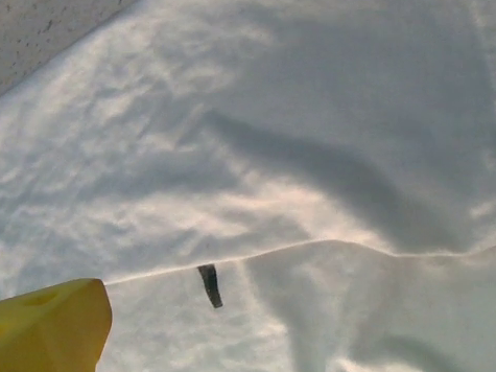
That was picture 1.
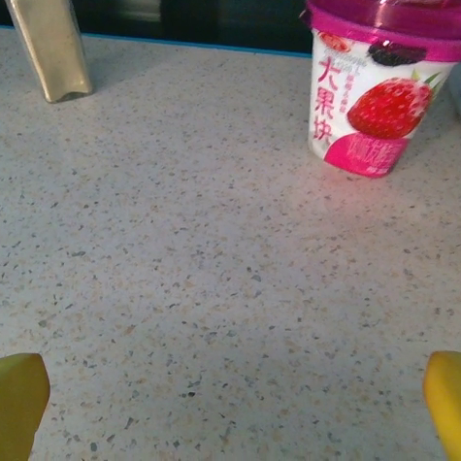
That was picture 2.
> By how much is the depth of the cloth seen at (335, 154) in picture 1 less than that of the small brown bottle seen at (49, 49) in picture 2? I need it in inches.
4.1 inches
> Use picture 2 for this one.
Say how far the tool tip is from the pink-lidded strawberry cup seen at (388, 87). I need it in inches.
7.1 inches
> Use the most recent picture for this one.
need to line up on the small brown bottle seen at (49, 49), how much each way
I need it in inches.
left 5.6 inches; up 2.8 inches
